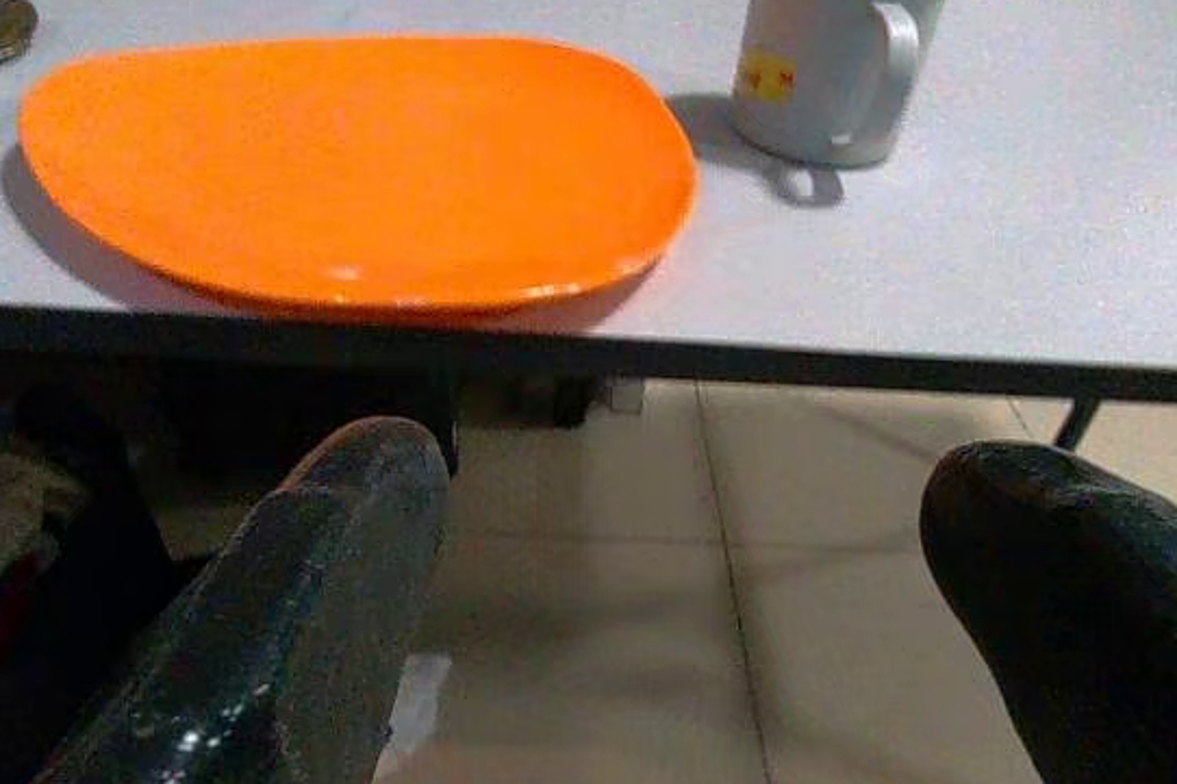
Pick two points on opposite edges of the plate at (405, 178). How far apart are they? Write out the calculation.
Physical size ~ 20.9 cm
Opposite edges: (35, 178), (698, 178)
Size in the image = 698 - 35 = 663 px
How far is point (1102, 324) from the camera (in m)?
0.30
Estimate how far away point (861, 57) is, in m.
0.34
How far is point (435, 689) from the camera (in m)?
0.90
